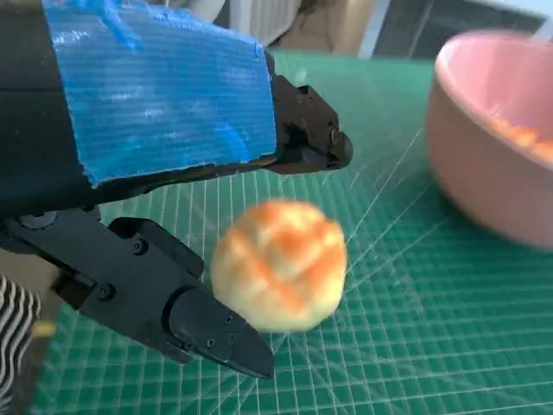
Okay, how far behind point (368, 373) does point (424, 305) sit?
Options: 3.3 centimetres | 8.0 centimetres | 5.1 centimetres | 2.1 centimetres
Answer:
3.3 centimetres
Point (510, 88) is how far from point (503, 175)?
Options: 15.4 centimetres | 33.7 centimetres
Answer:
15.4 centimetres
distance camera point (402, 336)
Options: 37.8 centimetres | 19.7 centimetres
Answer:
19.7 centimetres
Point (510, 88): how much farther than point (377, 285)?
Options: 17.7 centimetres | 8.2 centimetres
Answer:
8.2 centimetres
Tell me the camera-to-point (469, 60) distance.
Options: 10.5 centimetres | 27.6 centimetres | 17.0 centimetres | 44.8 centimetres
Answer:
27.6 centimetres
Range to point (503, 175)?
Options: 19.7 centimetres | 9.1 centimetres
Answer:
19.7 centimetres
